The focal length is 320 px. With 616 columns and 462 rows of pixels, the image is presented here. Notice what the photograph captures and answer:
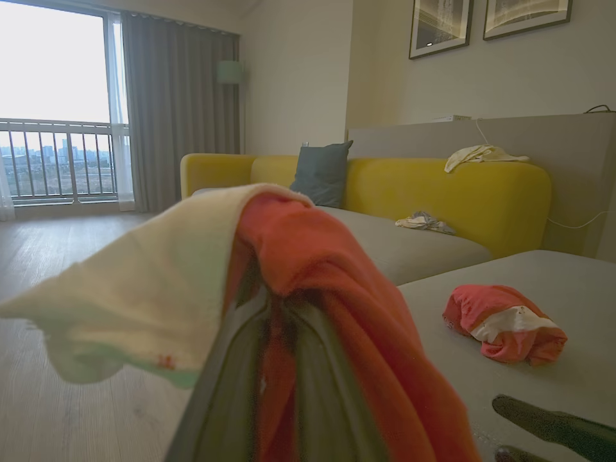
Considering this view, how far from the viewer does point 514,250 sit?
132.9 cm

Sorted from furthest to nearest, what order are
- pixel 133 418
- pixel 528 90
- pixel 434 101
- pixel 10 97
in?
pixel 10 97 > pixel 434 101 > pixel 528 90 > pixel 133 418

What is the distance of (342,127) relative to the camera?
96.14 inches

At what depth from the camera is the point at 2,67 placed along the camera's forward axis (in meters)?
2.44

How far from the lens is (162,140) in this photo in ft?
10.85

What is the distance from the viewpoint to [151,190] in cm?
332.7

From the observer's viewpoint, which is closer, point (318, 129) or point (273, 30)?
point (318, 129)

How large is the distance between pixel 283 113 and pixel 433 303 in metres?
2.75

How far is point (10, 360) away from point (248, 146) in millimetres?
3155

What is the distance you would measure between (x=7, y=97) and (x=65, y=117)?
466mm

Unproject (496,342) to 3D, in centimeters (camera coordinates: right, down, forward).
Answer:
(28.6, 17.1, 49.9)

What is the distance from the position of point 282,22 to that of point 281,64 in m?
0.38

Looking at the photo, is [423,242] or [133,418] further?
[423,242]

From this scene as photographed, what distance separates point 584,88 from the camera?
4.918 feet

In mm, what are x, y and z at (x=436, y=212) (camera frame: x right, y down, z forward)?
(595, -89, 1511)

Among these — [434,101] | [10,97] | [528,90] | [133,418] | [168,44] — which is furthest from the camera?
[168,44]

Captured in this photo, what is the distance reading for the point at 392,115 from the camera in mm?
2382

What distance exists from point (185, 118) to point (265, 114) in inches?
36.14

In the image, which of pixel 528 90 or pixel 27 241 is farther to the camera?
pixel 27 241

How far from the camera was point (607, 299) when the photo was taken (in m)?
0.73

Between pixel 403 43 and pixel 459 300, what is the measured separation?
7.441 ft

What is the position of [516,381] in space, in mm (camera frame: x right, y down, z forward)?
(293, 212, 460)

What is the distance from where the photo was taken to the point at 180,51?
3.21m
